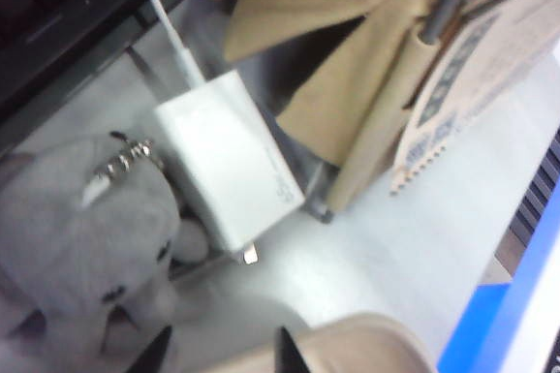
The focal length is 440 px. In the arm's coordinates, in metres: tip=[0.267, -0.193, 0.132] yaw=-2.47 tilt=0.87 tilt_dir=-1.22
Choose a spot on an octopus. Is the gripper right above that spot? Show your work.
Octopus: at (77, 234)
Going straight down, the gripper lands at: (167, 316)
Error right in the picture ≈ -0.033 m
Error up in the picture ≈ 0.024 m
Picture right, in the arm's axes = (cos(yaw), sin(yaw)) = (cos(-2.47), sin(-2.47)) = (-0.783, -0.622)
Picture up, in the arm's axes = (-sin(yaw), cos(yaw)) = (0.622, -0.783)
Move = error right × picture right + error up × picture up = -0.033 × (-0.783, -0.622) + 0.024 × (0.622, -0.783) = (0.041, 0.002) m
Goal = tip + move = (0.267, -0.193) + (0.041, 0.002) = (0.308, -0.191) m
Distance to move = √(0.041² + 0.002²) = 0.041 m
Lined up (within 0.02 m)? 0.041 ≥ 0.02, so no
